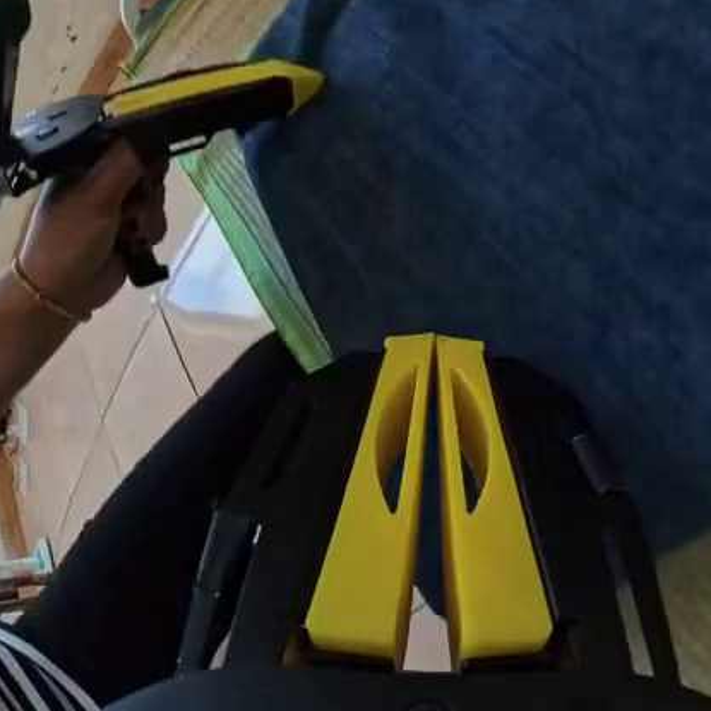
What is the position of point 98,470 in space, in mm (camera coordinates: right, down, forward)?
(-1383, 595, 2355)

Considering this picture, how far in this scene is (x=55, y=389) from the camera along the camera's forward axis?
2.969m

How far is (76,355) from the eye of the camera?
2.722 m

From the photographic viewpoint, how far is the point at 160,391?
6.335ft

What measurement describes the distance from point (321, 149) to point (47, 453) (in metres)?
3.573

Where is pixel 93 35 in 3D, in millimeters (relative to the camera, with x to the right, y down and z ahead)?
(-2008, -2301, 2828)

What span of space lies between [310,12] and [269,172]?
13.9 centimetres

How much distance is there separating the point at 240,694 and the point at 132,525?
48.4 cm

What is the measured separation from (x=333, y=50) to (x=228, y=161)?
18.2 cm

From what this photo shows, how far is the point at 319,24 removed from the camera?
1.105 feet

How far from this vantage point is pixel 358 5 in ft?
1.050

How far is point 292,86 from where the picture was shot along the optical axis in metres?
0.327

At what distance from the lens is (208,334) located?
173.4cm

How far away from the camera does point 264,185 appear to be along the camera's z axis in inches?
14.29

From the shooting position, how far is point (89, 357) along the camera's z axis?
8.360ft

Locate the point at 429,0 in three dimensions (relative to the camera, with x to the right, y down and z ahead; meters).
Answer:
(0.044, -0.255, 0.289)

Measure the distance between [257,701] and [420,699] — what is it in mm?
19

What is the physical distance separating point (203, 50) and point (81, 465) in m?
2.568
